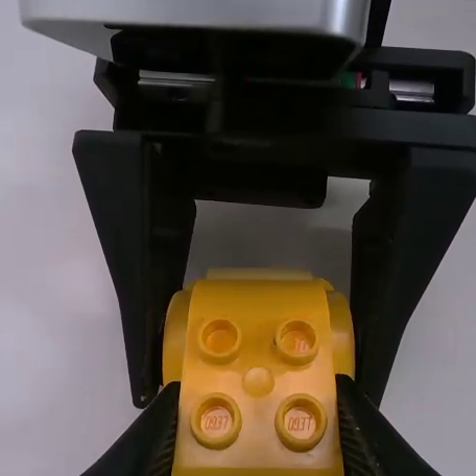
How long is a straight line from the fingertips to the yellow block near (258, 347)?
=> 16 millimeters
